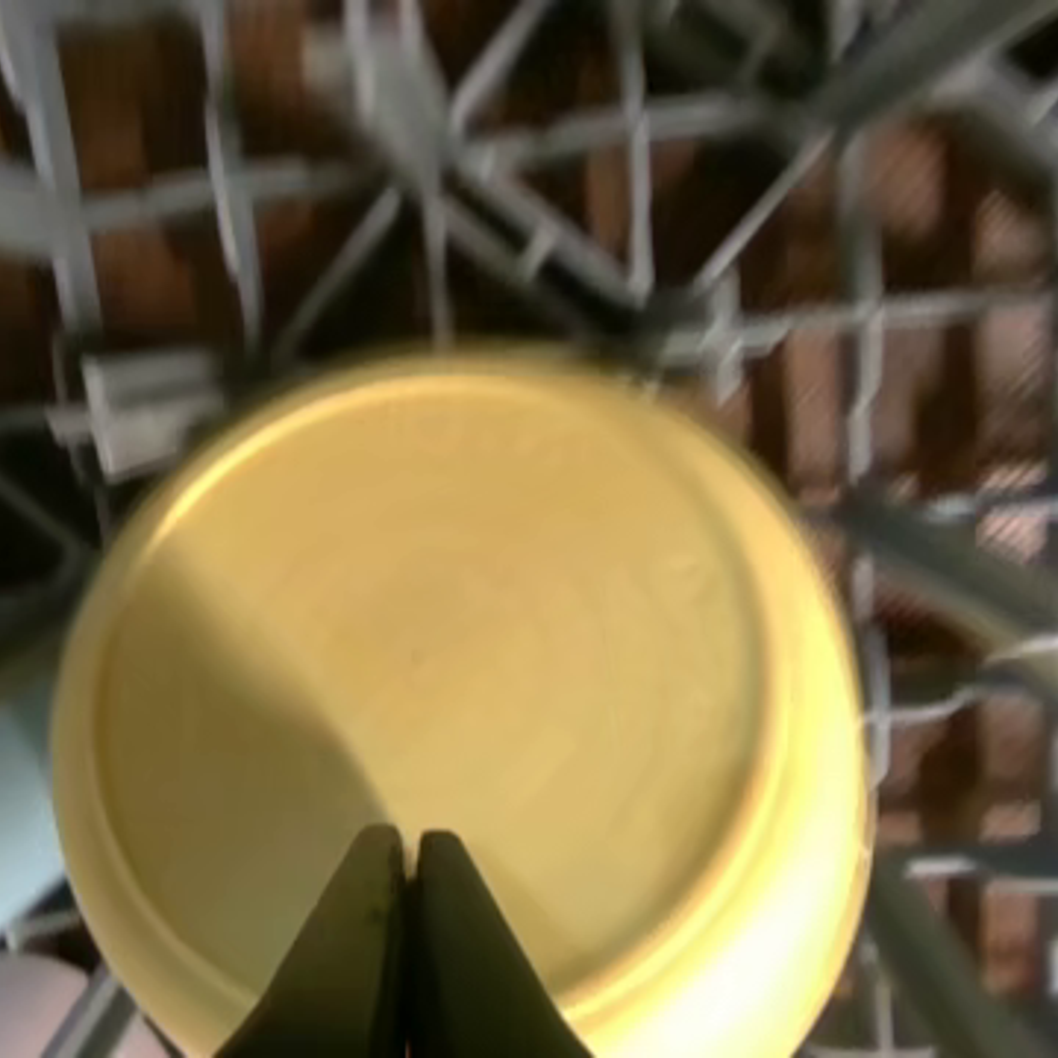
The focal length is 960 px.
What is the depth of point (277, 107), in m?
0.186
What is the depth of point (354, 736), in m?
0.115
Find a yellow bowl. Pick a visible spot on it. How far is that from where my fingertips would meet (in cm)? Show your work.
Where the fingertips would meet: at (401, 875), depth ≈ 9.5 cm
Yellow bowl: at (459, 615), depth ≈ 11.7 cm
Forward = object depth - fingertip depth = 11.7 - 9.5 = 2.2 cm
Right of the fingertips ≈ 0.7 cm
Down from the fingertips ≈ -2.4 cm
Straight-line distance = √(forward² + right² + down²) = √(2.2² + 0.7² + (-2.4)²) = 3.3 cm
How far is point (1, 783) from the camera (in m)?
0.175
